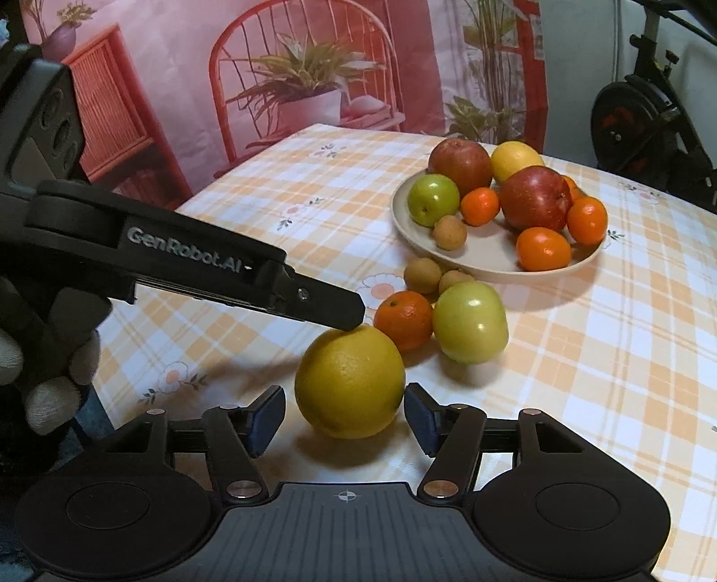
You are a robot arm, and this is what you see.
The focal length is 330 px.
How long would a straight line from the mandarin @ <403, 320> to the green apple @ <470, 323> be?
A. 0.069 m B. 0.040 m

B. 0.040 m

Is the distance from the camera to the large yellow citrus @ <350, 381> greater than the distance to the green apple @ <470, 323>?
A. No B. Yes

A. No

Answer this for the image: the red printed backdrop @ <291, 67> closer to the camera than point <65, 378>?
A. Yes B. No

B. No

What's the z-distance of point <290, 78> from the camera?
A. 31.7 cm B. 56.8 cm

B. 56.8 cm

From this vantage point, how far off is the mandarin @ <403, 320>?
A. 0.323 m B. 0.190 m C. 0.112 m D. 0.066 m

B. 0.190 m

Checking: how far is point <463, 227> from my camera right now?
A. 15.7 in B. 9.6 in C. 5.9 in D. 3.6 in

B. 9.6 in

